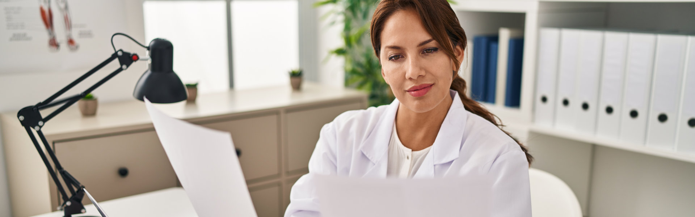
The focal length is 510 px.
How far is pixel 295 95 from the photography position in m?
2.32

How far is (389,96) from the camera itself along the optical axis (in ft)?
8.33

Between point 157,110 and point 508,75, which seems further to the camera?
point 508,75

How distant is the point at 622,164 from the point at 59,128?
1.95 metres

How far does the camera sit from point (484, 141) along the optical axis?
1110mm

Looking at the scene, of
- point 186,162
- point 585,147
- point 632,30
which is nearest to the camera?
point 186,162

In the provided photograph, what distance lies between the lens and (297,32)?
2.84 meters

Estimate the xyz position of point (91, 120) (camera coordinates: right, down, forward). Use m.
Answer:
(-0.91, 0.04, 1.83)

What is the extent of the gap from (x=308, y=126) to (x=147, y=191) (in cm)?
69

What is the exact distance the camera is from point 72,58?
2014 mm

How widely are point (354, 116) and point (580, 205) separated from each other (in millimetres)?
1114

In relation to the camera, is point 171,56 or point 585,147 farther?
point 585,147

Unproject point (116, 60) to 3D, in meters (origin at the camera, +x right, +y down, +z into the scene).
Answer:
(-0.97, -0.20, 2.16)

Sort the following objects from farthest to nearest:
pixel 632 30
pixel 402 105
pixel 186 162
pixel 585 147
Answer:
pixel 585 147 → pixel 632 30 → pixel 402 105 → pixel 186 162

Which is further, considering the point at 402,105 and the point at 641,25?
the point at 641,25

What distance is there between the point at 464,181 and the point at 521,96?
1.38m

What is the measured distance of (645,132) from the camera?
1523 millimetres

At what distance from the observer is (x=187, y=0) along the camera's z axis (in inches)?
96.0

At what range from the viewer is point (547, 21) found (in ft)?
5.84

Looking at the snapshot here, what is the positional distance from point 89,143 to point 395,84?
3.75 feet

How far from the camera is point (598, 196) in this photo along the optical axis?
1.94 metres

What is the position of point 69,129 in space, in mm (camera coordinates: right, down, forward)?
(-912, 68, 1690)

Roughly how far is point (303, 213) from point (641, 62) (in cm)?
106
